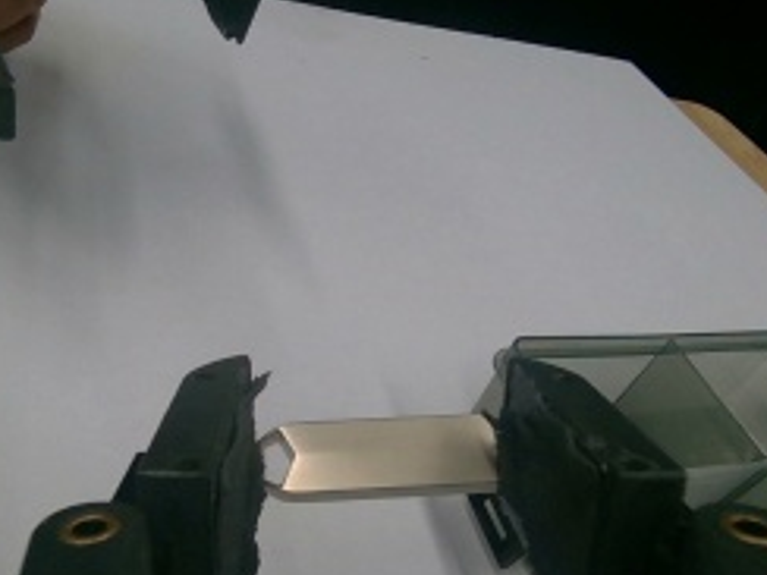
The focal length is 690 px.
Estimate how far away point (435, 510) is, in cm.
20.3
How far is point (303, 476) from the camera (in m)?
0.087
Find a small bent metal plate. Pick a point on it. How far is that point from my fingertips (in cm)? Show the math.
Where the fingertips would meet: at (373, 407), depth ≈ 11.2 cm
Small bent metal plate: at (391, 457), depth ≈ 9.0 cm
Forward = object depth − fingertip depth = 9.0 − 11.2 = -2.2 cm
Right of the fingertips ≈ 0.1 cm
Down from the fingertips ≈ 0.5 cm
Straight-line distance = √(forward² + right² + down²) = √((-2.2)² + 0.1² + 0.5²) = 2.3 cm
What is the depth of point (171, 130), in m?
0.302
